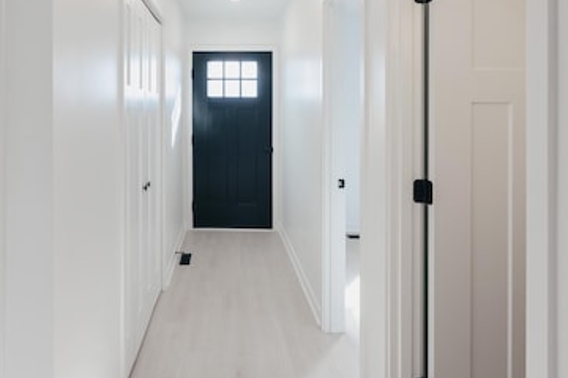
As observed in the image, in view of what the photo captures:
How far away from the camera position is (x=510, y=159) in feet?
5.93

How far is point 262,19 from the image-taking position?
17.3ft

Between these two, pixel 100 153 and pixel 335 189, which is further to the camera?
pixel 335 189

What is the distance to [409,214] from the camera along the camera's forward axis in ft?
6.00

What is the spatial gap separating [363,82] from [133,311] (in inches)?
67.9

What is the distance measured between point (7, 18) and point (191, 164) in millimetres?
4268

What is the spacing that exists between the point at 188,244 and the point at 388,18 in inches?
144

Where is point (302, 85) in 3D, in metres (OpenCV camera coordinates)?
(0.14, -0.90, 3.96)

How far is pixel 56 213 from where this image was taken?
1.23m

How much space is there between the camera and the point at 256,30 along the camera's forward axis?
531cm

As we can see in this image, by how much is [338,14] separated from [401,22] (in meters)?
1.34

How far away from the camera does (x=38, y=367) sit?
1.25m

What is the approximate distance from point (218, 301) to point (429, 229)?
207cm

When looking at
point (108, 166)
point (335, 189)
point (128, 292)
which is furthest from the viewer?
point (335, 189)

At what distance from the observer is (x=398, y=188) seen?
5.95 feet

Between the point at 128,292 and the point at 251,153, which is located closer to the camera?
the point at 128,292

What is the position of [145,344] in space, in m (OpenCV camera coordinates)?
(-0.86, 0.95, 2.78)

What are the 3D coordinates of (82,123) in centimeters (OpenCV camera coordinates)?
(-70, -23, 148)

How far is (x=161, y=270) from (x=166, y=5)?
216cm

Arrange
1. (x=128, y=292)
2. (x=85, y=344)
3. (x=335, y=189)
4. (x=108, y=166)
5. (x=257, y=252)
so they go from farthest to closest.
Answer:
1. (x=257, y=252)
2. (x=335, y=189)
3. (x=128, y=292)
4. (x=108, y=166)
5. (x=85, y=344)

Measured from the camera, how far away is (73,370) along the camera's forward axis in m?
1.44

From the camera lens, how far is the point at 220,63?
533 cm

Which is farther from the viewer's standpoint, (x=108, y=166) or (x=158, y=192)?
(x=158, y=192)
